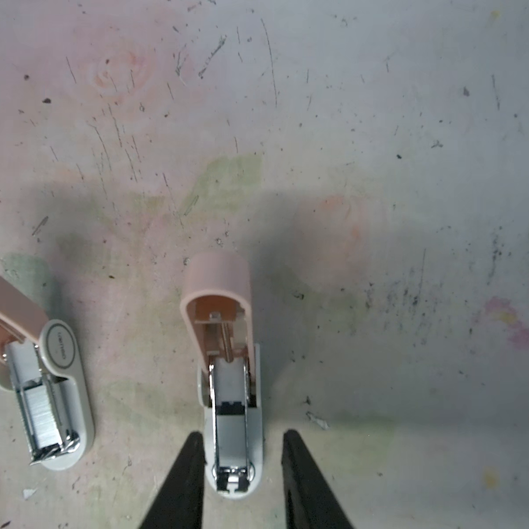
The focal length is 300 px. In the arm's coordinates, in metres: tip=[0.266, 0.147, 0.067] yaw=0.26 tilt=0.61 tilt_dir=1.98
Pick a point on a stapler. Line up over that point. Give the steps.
Stapler: at (230, 375)
Spot straight below the gripper: (244, 411)
Error right in the image ≈ -0.006 m
Error up in the image ≈ 0.015 m
Image right, in the arm's axes = (cos(yaw), sin(yaw)) = (cos(0.26), sin(0.26)) = (0.966, 0.257)
Image up, in the arm's axes = (-sin(yaw), cos(yaw)) = (-0.257, 0.966)
Move = error right · image right + error up · image up = -0.006 · (0.966, 0.257) + 0.015 · (-0.257, 0.966) = (-0.010, 0.013) m
Target = tip + move = (0.266, 0.147) + (-0.010, 0.013) = (0.256, 0.160) m
Length of the move = √((-0.010)² + 0.013²) = 0.016 m
Lined up before moving (within 0.02 m)? 0.016 < 0.02, so yes
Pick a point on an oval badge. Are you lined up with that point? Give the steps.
Oval badge: at (59, 350)
Spot straight below the gripper: (244, 411)
Error right in the image ≈ -0.089 m
Error up in the image ≈ 0.025 m
Image right, in the arm's axes = (cos(yaw), sin(yaw)) = (cos(0.26), sin(0.26)) = (0.966, 0.257)
Image up, in the arm's axes = (-sin(yaw), cos(yaw)) = (-0.257, 0.966)
Move = error right · image right + error up · image up = -0.089 · (0.966, 0.257) + 0.025 · (-0.257, 0.966) = (-0.092, 0.001) m
Target = tip + move = (0.266, 0.147) + (-0.092, 0.001) = (0.174, 0.148) m
Length of the move = √((-0.092)² + 0.001²) = 0.092 m
Lined up (within 0.02 m)? 0.092 ≥ 0.02, so no
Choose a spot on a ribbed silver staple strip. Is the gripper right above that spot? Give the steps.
Ribbed silver staple strip: at (42, 412)
Spot straight below the gripper: (244, 411)
Error right in the image ≈ -0.095 m
Error up in the image ≈ -0.002 m
Image right, in the arm's axes = (cos(yaw), sin(yaw)) = (cos(0.26), sin(0.26)) = (0.966, 0.257)
Image up, in the arm's axes = (-sin(yaw), cos(yaw)) = (-0.257, 0.966)
Move = error right · image right + error up · image up = -0.095 · (0.966, 0.257) + (-0.002) · (-0.257, 0.966) = (-0.091, -0.026) m
Target = tip + move = (0.266, 0.147) + (-0.091, -0.026) = (0.175, 0.121) m
Length of the move = √((-0.091)² + (-0.026)²) = 0.095 m
Lined up (within 0.02 m)? 0.095 ≥ 0.02, so no
